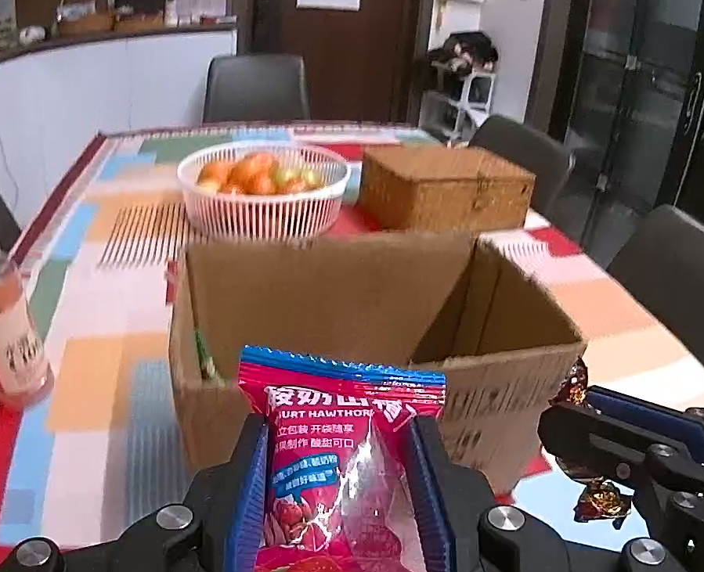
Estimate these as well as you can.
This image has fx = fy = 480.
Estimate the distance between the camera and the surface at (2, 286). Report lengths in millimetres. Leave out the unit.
311
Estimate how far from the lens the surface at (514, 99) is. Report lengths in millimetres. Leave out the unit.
2053
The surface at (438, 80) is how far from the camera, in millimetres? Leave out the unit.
2285
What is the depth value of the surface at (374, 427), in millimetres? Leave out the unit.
114
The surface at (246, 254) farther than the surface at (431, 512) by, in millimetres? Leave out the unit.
249
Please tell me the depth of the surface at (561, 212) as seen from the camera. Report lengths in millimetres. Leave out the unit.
2017
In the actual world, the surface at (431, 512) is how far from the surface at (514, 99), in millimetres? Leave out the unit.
2299
